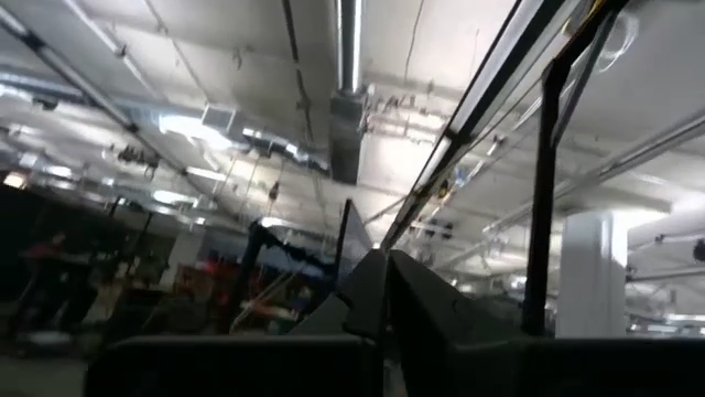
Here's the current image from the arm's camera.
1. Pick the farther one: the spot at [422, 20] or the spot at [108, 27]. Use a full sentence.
Looking at the spot at [422, 20] and the spot at [108, 27], the one further back is the spot at [108, 27].
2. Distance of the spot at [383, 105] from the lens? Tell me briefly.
The scene depth at the spot at [383, 105] is 3.54 m.
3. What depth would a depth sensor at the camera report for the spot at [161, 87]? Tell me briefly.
The spot at [161, 87] sits 3.95 m from the camera.
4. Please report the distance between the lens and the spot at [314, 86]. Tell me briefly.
The spot at [314, 86] sits 3.45 m from the camera.
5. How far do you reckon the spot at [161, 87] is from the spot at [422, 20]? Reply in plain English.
Straight-line distance, the spot at [161, 87] to the spot at [422, 20]: 2.99 m.
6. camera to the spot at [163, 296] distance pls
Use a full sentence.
The z-distance from the camera to the spot at [163, 296] is 4.88 m.
